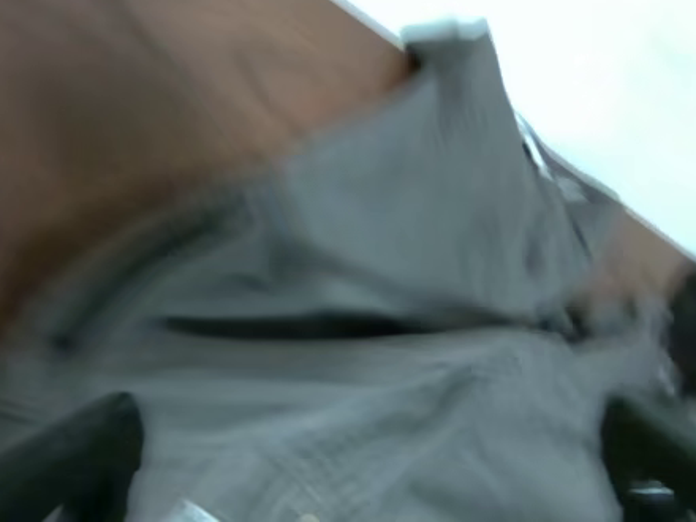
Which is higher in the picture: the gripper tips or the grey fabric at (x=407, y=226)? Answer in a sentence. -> In the picture, the grey fabric at (x=407, y=226) appears higher than the gripper tips.
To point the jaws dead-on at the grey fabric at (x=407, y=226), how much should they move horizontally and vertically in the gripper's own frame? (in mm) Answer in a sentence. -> The alignment correction needed for the grey fabric at (x=407, y=226) in the gripper's frame is 24 millimetres to the right and 83 millimetres down.
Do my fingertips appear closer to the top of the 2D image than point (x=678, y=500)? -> Yes.
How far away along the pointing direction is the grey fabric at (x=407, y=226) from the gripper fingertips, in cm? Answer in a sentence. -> Measured along the approach axis, the fingertips are short of the grey fabric at (x=407, y=226) by 26.4 centimetres.
